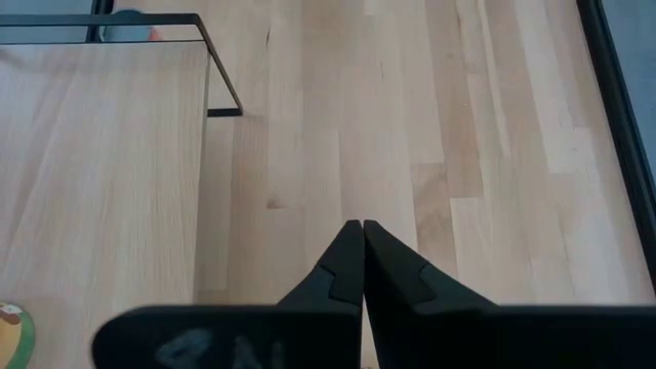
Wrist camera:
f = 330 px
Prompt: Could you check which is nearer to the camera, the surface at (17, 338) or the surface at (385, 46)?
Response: the surface at (17, 338)

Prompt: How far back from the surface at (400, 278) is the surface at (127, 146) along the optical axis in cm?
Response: about 21.7 centimeters

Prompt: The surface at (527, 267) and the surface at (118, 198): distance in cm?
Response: about 45.6 centimeters

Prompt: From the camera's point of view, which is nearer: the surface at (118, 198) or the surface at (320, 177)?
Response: the surface at (118, 198)

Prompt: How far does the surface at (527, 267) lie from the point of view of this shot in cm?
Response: about 41.4 centimeters

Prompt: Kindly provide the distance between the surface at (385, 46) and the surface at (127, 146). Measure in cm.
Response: about 37.0 centimeters

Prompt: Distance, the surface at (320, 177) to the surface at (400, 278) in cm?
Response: about 36.8 centimeters

